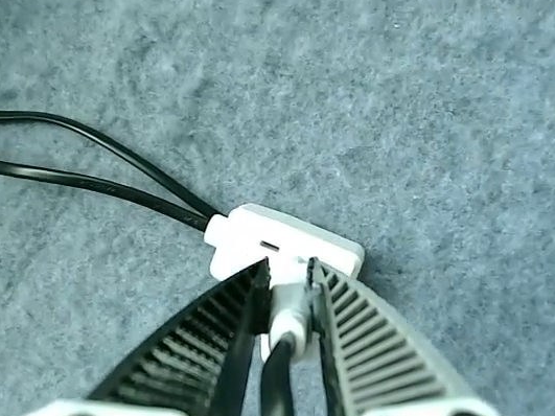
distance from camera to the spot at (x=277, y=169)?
19.1 centimetres
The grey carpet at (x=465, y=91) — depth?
16.9 centimetres
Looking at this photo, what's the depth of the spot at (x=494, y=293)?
17.0 centimetres
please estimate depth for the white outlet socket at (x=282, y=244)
17.5 centimetres
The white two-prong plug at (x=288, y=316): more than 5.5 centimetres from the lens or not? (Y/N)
Y
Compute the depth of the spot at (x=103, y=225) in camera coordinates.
21.4 centimetres
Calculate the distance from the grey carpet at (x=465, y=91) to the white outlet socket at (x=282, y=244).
8.7 centimetres
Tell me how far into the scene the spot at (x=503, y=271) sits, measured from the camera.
16.9 centimetres
